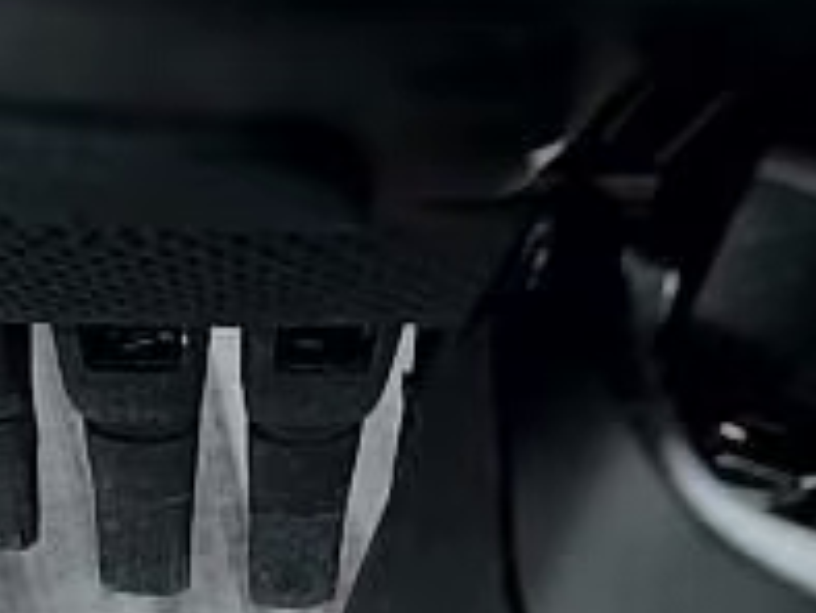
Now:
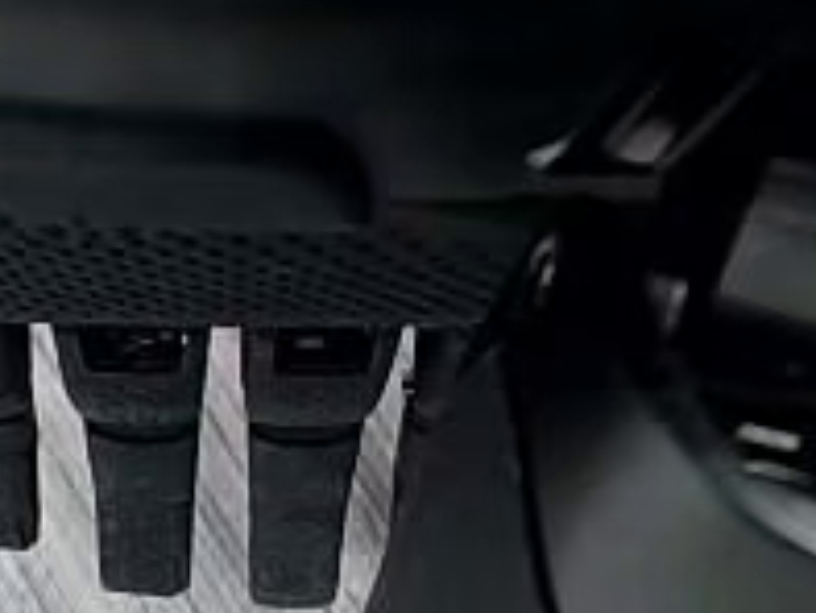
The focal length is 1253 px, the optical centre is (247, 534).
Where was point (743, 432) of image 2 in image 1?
on the gripper
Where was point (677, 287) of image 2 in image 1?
on the gripper
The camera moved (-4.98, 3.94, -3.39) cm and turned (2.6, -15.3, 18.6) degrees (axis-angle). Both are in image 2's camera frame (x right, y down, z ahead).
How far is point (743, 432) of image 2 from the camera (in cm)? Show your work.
In image 1: it moves with the camera, so can't triangulate
Depth by eye ≈ 5.8 cm
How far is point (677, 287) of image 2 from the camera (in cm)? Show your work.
In image 1: it moves with the camera, so can't triangulate
Depth by eye ≈ 5.9 cm
